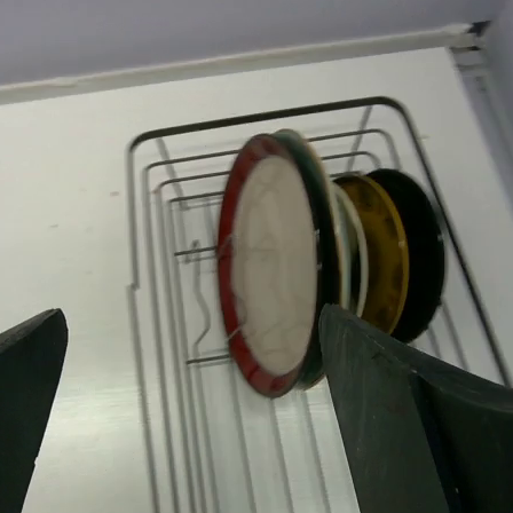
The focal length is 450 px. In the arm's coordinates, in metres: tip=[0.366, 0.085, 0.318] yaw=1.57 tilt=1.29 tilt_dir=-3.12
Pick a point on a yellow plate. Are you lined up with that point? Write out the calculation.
Yellow plate: pixel (383, 227)
Where the gripper would land if it went straight down: (225, 408)
Error right in the image ≈ 0.125 m
Error up in the image ≈ 0.114 m
Image right, in the arm's axes = (cos(yaw), sin(yaw)) = (cos(1.57), sin(1.57)) = (0.001, 1.000)
Image up, in the arm's axes = (-sin(yaw), cos(yaw)) = (-1.000, 0.001)
Move = error right × image right + error up × image up = 0.125 × (0.001, 1.000) + 0.114 × (-1.000, 0.001) = (-0.114, 0.125) m
Goal = tip + move = (0.366, 0.085) + (-0.114, 0.125) = (0.252, 0.210) m
Length of the move = √((-0.114)² + 0.125²) = 0.169 m
Lined up (within 0.02 m)? 0.169 ≥ 0.02, so no
